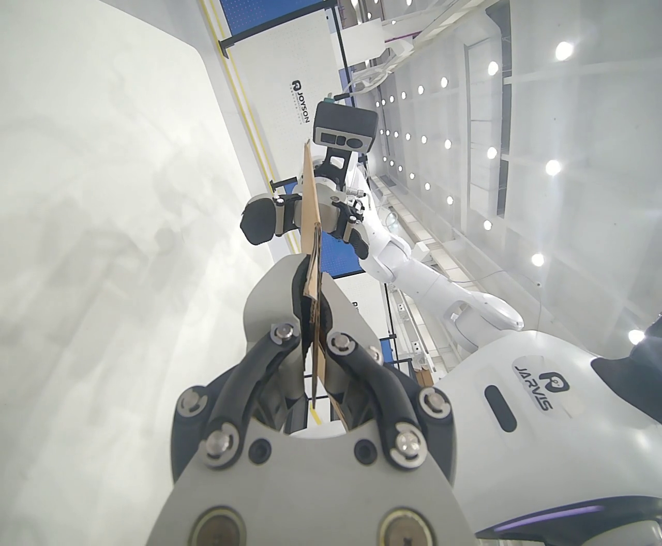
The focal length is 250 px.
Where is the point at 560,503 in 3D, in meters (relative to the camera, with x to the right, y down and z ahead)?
(0.286, 0.265, 0.248)

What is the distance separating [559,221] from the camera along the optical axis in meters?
3.306

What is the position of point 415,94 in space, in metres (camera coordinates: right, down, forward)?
(2.384, -4.401, 5.734)

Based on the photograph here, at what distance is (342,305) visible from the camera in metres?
0.112

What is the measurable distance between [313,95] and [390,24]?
356.0cm

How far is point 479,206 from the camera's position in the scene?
15.958 ft

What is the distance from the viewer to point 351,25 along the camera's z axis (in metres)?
4.143

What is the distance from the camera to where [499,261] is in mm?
4694

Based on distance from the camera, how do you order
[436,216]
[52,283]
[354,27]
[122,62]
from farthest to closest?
[436,216] → [354,27] → [122,62] → [52,283]

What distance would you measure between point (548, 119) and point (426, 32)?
289.2 centimetres

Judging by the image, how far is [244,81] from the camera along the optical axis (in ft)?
7.983

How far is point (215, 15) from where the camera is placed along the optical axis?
2.150 metres

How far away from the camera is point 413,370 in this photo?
1.928 metres

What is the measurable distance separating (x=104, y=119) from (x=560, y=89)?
4690 millimetres

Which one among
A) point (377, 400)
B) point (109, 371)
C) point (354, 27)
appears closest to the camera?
point (377, 400)

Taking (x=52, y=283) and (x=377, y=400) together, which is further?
(x=52, y=283)

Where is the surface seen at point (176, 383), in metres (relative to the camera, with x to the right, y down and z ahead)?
(-0.167, 0.127, 0.290)

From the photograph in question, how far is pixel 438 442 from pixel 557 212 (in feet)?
15.712

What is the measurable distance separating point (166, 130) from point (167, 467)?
17.35 inches

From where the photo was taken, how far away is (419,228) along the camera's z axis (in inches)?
257.12

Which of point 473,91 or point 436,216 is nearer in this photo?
point 473,91

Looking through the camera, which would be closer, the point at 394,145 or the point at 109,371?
the point at 109,371
